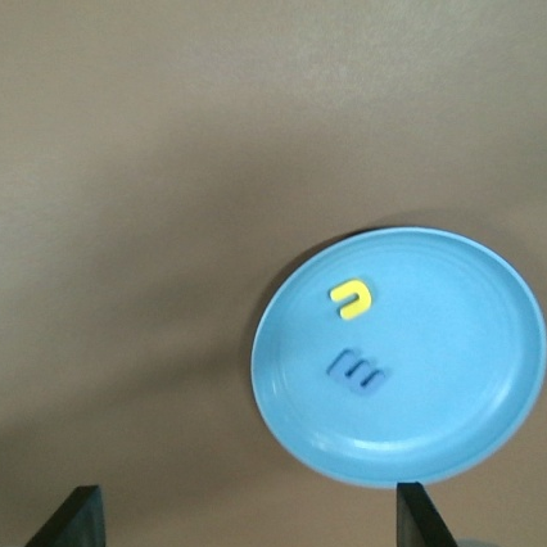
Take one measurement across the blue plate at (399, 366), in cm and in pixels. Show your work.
Actual size ≈ 19.4 cm
Opposite edges: (252, 356), (546, 356)
Size in the image = 546 - 252 = 294 px
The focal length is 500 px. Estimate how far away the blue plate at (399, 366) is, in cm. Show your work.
Distance = focal length * actual size / size in the image = 500 * 19.4 / 294 = 33.0 cm
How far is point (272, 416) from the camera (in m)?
0.354
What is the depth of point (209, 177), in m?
0.315
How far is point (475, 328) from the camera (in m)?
0.343
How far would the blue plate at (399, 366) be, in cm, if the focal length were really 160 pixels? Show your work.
Distance = focal length * actual size / size in the image = 160 * 19.4 / 294 = 10.6 cm
